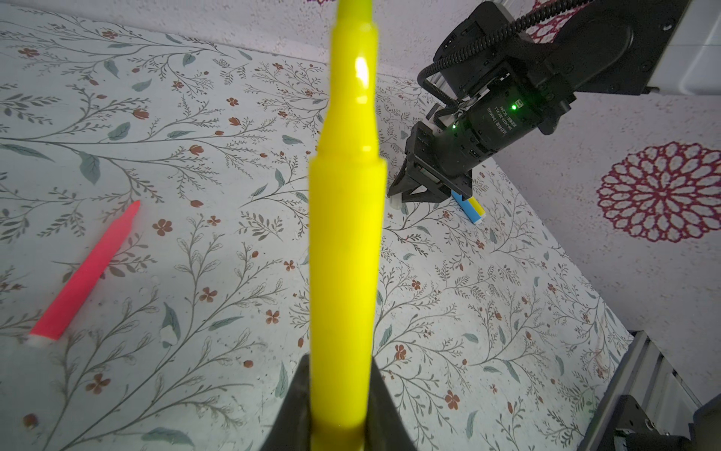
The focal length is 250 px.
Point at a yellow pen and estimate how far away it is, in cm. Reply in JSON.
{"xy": [346, 179], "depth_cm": 4.6}
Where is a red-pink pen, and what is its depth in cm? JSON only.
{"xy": [58, 315], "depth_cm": 18.0}
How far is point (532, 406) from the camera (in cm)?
31.7
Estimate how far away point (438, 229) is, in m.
0.417
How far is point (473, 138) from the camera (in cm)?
27.6
